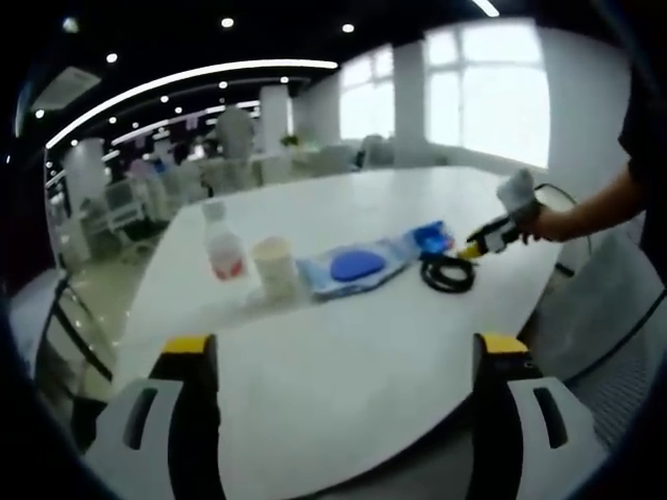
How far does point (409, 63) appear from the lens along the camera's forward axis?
7.694 feet

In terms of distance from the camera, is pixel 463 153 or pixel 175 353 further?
pixel 463 153

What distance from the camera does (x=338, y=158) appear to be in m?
1.685

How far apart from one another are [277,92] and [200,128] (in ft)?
11.228

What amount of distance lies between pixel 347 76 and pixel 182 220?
4526 millimetres

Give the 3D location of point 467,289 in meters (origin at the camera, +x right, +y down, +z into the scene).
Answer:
(0.221, 0.078, 0.341)

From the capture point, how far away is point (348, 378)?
0.729 feet

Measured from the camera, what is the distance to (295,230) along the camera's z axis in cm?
58.6

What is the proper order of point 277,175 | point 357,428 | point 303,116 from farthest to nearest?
point 303,116 > point 277,175 > point 357,428

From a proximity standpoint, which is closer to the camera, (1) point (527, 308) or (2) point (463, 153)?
(1) point (527, 308)

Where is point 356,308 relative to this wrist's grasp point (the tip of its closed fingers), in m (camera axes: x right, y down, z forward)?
(0.025, 0.047, 0.203)

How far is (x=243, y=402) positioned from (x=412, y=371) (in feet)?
0.659

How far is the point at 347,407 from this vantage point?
7.41 inches

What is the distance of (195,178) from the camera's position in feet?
6.118

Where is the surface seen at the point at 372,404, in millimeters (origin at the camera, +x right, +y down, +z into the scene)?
(33, 171, 190)

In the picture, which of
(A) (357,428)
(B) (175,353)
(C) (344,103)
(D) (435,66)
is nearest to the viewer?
(B) (175,353)

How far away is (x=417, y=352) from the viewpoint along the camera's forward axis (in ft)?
0.816

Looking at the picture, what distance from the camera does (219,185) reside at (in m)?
1.889

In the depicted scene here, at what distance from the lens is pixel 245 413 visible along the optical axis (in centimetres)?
17.2

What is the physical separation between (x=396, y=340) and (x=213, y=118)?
6353mm

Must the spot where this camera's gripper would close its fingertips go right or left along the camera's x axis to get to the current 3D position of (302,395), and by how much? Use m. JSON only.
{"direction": "left", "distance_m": 0.041}

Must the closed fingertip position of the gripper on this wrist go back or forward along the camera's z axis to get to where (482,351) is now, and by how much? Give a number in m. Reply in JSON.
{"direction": "back", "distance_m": 0.047}

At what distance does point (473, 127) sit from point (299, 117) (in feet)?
16.640

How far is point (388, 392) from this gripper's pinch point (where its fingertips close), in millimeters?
148

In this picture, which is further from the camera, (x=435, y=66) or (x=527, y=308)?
(x=435, y=66)

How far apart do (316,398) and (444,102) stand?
10.377 feet

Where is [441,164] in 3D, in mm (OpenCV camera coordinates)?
(1322, -1073, 2607)
